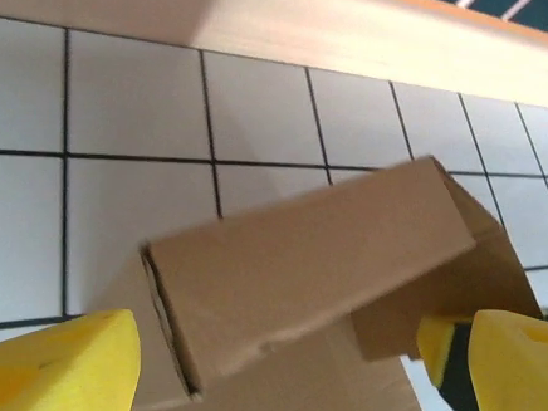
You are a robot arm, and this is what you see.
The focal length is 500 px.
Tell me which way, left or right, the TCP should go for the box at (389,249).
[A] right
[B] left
[A]
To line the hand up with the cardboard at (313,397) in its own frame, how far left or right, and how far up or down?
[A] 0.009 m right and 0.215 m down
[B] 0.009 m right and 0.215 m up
[A]
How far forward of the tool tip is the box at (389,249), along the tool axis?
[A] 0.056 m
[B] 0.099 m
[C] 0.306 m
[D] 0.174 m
[B]
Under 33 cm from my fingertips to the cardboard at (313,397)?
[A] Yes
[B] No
[A]
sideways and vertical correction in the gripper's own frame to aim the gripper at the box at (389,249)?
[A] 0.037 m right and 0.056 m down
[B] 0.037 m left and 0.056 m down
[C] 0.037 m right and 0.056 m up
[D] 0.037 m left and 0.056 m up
[A]
